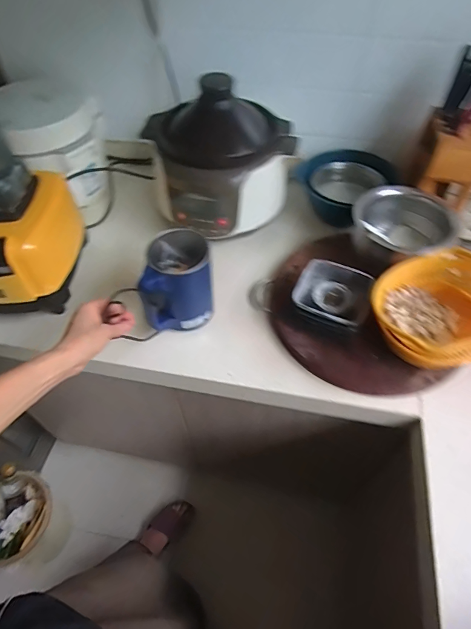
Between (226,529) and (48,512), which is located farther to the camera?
(226,529)

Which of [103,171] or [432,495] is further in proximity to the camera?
[103,171]

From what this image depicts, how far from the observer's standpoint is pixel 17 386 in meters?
0.408

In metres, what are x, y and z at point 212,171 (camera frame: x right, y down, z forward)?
(-0.044, -0.270, 0.748)

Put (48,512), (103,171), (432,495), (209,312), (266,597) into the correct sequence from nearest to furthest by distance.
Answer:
(432,495)
(209,312)
(103,171)
(48,512)
(266,597)

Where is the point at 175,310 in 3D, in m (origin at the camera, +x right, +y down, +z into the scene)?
(-0.099, -0.007, 0.658)

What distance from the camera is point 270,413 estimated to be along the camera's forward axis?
80.8 cm

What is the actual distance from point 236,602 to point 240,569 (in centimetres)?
8.9

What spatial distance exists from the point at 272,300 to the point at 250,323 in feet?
0.196

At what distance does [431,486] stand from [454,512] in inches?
1.54

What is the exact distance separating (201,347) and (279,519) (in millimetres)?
834

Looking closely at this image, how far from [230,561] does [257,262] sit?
3.271ft

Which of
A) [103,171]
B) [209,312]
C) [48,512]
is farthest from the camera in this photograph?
[48,512]

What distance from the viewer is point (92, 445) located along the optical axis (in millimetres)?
1345

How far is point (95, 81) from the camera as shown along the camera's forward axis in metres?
0.844

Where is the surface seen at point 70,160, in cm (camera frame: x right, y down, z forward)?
(-34.3, -31.9, 82.1)

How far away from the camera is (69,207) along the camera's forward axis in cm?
71.1

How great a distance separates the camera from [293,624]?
3.750 feet

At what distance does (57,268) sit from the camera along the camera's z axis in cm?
67.7

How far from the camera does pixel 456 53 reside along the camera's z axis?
733 mm

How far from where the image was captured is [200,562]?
4.164ft

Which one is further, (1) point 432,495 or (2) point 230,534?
(2) point 230,534

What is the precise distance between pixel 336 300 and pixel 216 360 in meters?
0.235
